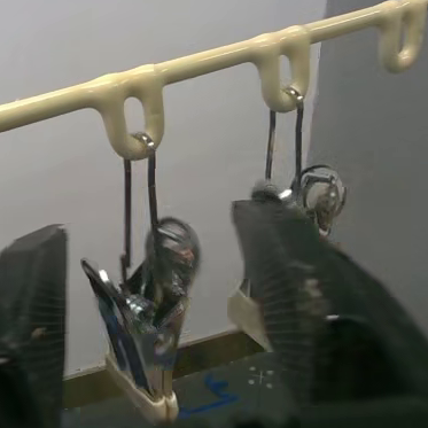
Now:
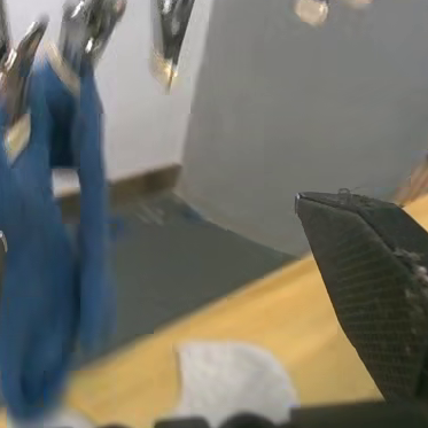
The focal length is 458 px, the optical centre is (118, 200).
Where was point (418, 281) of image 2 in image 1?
on the gripper
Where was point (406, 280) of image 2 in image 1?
on the gripper
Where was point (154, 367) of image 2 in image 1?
out of view
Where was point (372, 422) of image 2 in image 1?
on the gripper
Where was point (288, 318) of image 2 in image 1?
out of view
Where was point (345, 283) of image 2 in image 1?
on the gripper
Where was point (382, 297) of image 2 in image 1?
on the gripper
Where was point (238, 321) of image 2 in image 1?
out of view
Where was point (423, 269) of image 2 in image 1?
on the gripper
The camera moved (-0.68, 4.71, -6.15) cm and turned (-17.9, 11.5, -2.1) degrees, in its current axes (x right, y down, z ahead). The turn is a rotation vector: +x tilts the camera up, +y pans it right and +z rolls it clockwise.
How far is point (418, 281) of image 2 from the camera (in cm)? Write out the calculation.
Match in image 1: it moves with the camera, so can't triangulate
Depth ~ 6.5 cm
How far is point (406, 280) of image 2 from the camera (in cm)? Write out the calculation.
Match in image 1: it moves with the camera, so can't triangulate
Depth ~ 6.7 cm
